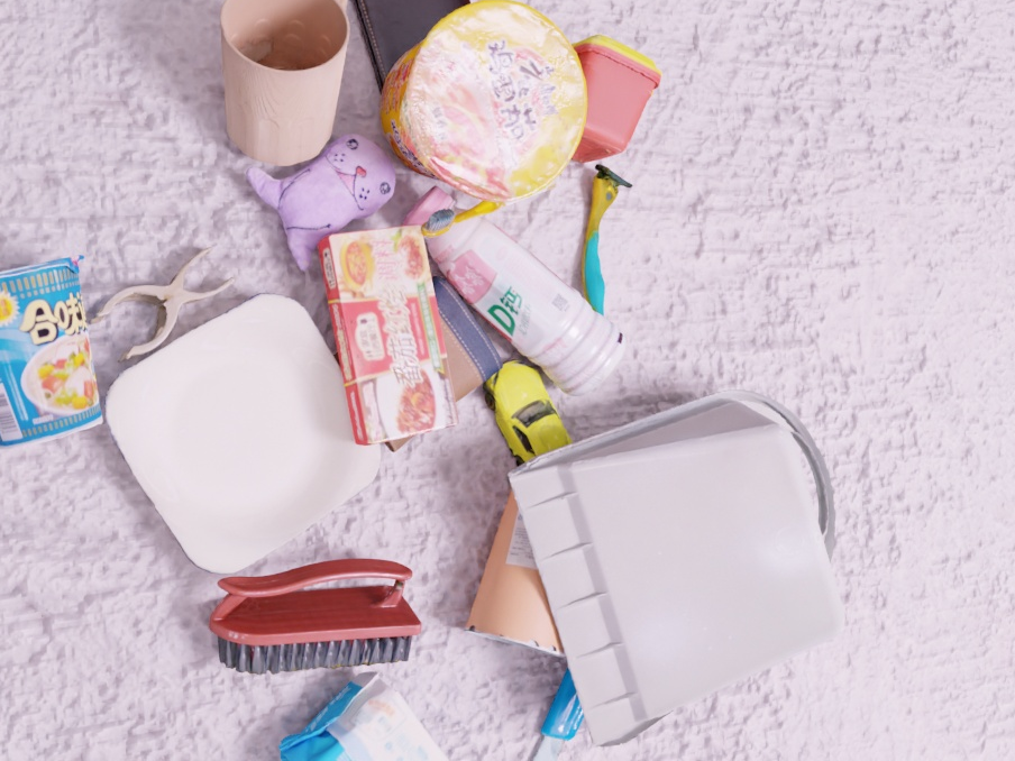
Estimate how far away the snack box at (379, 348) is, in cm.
75.0
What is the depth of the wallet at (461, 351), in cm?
78.8
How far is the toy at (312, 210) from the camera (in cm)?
76.6
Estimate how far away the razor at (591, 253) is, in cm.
85.7
